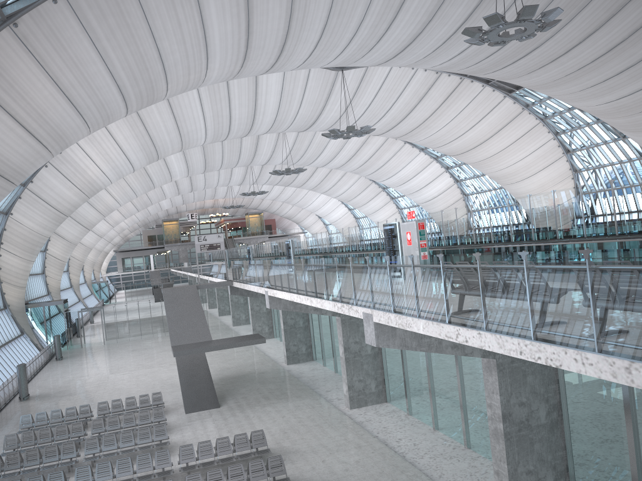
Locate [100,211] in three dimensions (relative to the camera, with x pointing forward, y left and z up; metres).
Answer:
(58.90, 23.35, 3.09)

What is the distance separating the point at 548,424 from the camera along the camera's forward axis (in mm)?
12373

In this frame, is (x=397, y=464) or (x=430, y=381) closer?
(x=397, y=464)

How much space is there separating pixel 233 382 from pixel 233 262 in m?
6.01

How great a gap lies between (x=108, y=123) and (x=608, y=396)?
25.0 m

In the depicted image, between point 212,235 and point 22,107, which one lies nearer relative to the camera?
point 22,107

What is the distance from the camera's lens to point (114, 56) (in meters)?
22.8

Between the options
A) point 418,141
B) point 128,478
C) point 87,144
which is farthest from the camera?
point 418,141

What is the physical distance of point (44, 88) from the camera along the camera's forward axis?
72.2ft

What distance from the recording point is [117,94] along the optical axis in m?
25.0

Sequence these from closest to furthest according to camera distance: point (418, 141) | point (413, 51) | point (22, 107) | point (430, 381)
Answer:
point (430, 381) → point (22, 107) → point (413, 51) → point (418, 141)

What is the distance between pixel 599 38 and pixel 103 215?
49.6 m

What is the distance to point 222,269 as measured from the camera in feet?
105

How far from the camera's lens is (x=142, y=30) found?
22.4 metres

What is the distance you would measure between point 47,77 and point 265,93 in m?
21.6

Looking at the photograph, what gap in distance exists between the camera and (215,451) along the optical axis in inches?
668

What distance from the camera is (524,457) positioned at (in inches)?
479

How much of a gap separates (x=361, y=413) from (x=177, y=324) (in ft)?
29.7

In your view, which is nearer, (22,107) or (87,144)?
(22,107)

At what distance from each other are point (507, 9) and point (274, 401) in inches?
888

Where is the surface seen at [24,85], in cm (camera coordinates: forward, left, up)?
(2137, 1139, 596)

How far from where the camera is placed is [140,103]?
2738 centimetres

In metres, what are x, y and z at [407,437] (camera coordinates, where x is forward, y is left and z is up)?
(17.95, -2.78, -6.37)
